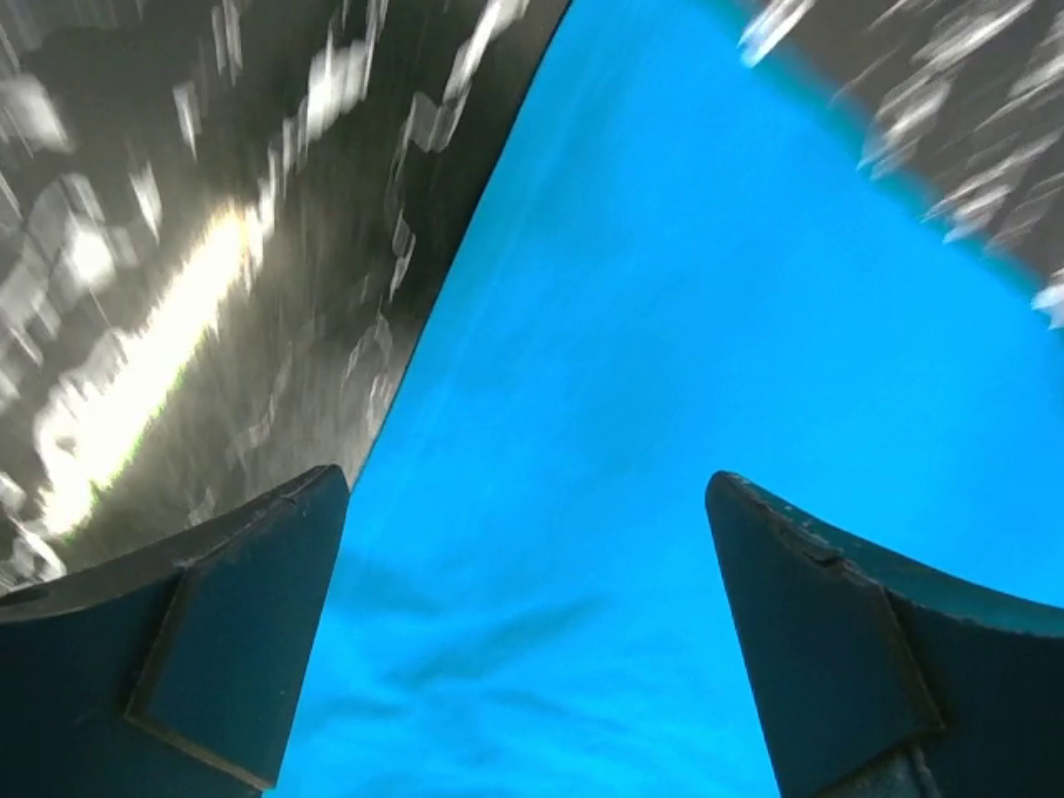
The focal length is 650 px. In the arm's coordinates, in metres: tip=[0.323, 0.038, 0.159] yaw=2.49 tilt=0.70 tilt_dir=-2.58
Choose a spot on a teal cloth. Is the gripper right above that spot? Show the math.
Teal cloth: at (685, 295)
Spot straight below the gripper: (433, 377)
Gap right in the image ≈ 0.121 m
Gap up in the image ≈ 0.036 m
Image right, in the arm's axes = (cos(yaw), sin(yaw)) = (cos(2.49), sin(2.49)) = (-0.795, 0.606)
Image up, in the arm's axes = (-sin(yaw), cos(yaw)) = (-0.606, -0.795)
Move = gap right × image right + gap up × image up = 0.121 × (-0.795, 0.606) + 0.036 × (-0.606, -0.795) = (-0.118, 0.045) m
New position = tip + move = (0.323, 0.038) + (-0.118, 0.045) = (0.205, 0.083) m
Length of the move = √((-0.118)² + 0.045²) = 0.126 m
Lined up (within 0.02 m)? 0.126 ≥ 0.02, so no
